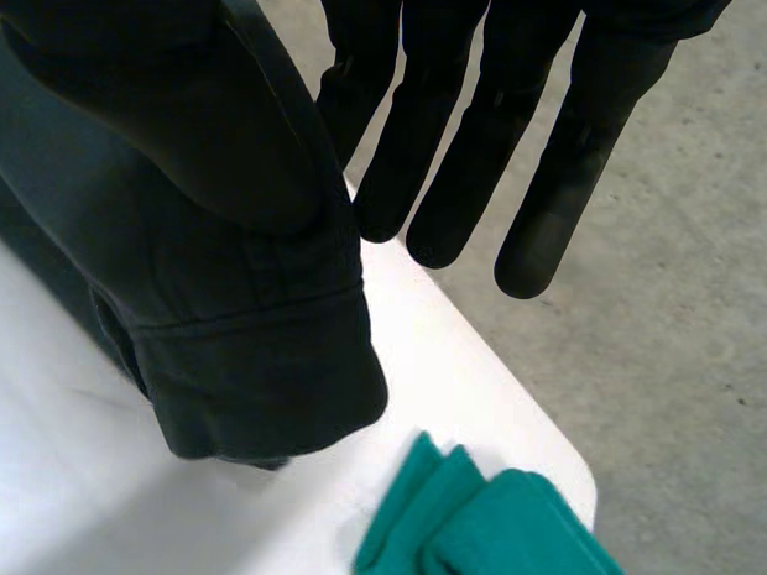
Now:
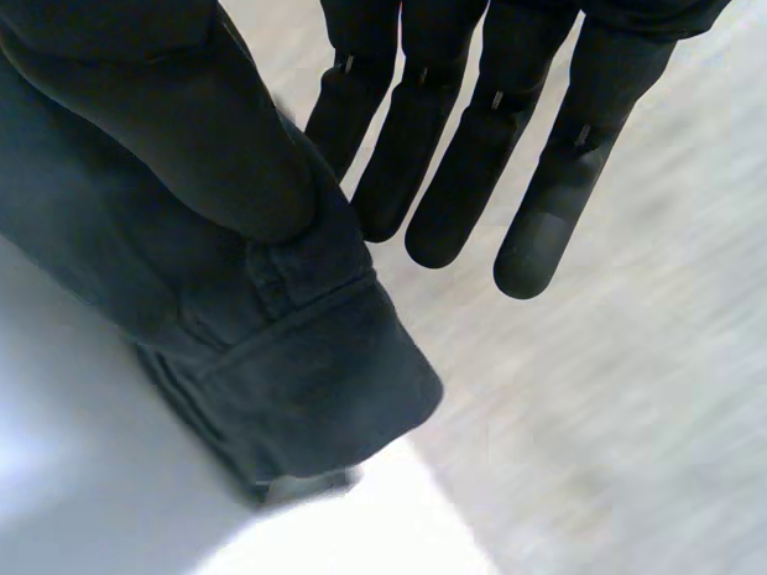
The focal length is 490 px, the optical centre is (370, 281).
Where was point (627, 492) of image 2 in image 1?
[613, 266]
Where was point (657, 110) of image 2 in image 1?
out of view
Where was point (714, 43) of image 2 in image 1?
out of view
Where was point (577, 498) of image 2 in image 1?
[573, 276]
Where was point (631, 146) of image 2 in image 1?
out of view
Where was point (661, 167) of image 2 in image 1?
out of view
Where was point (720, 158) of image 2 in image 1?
out of view
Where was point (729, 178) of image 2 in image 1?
out of view
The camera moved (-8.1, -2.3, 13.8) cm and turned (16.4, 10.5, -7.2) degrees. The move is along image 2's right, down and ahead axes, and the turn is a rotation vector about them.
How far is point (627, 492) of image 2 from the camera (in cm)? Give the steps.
In image 1: (613, 266)
Lens distortion: small
Corrected for the turn = (613, 266) rotated by (-16.4, -10.5, 7.2) degrees = (508, 430)
Disparity in x = 508 − 627 = -119 px
Pixels from centre = 508 − 370 = 138 px
Depth = (focal length × move right − pixels from centre × move ahead) / disparity = (490 × (-8.1) − 138 × 13.8) / (-119) = (-3969 − 1904.4) / (-119) = -5873.4 / (-119) = 49.4 cm
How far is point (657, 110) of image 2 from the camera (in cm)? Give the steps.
In image 1: out of view, so can't triangulate
Depth ≈ 50.1 cm
